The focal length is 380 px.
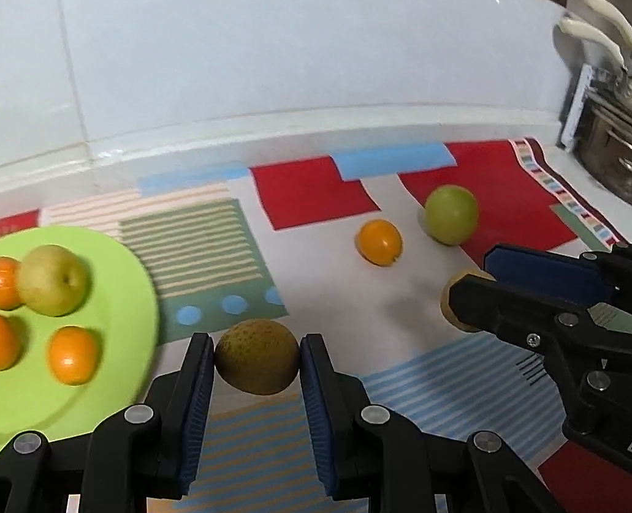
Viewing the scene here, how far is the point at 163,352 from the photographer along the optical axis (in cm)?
21.2

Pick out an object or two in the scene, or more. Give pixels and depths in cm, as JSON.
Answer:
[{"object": "crowded plate", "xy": [114, 261], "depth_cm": 24.2}]

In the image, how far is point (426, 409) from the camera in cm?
20.6

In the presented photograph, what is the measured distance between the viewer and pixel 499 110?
476mm

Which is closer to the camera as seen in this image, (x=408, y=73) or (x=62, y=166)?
(x=62, y=166)

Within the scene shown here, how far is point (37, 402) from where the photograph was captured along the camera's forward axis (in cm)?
16.4

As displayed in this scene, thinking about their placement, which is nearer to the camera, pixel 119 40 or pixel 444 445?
pixel 444 445

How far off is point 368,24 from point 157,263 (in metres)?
0.30

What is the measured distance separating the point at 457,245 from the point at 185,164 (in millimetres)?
260

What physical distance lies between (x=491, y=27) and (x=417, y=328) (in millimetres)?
392

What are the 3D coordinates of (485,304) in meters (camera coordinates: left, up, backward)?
(-0.062, -0.017, -0.126)

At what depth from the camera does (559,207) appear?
399 millimetres

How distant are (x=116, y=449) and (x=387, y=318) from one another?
213mm

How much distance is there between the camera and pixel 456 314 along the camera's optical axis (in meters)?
0.14

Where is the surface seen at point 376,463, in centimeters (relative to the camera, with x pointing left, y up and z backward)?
(-1.4, -4.4, -7.1)

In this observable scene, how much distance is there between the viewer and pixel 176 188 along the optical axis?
0.32 metres

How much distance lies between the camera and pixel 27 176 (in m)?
0.27
